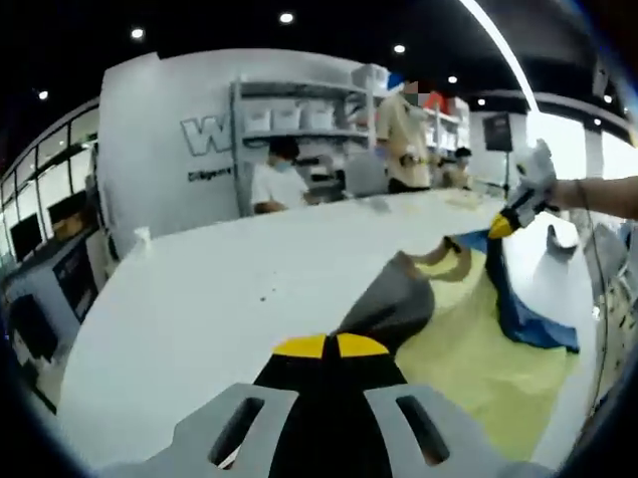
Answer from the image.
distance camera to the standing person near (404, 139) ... 1.3 m
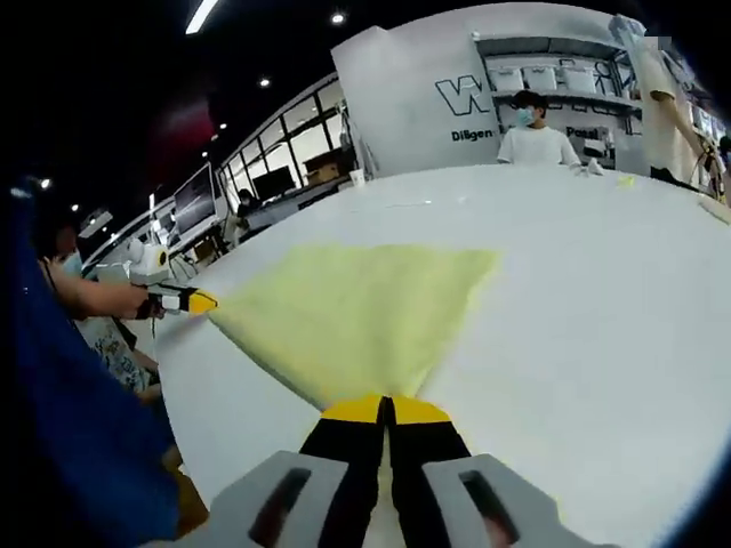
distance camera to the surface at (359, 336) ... 0.2 m
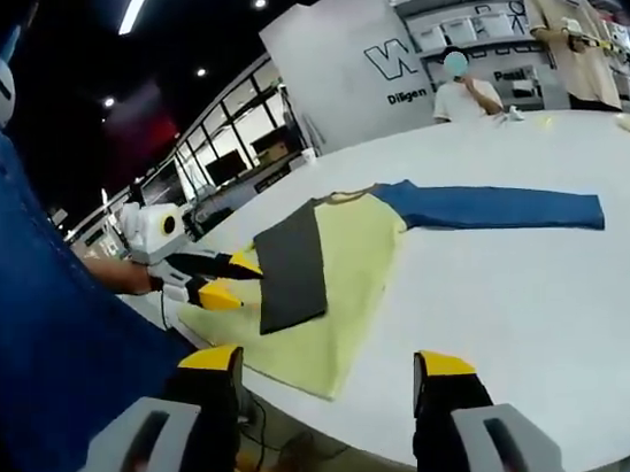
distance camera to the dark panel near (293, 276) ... 0.4 m
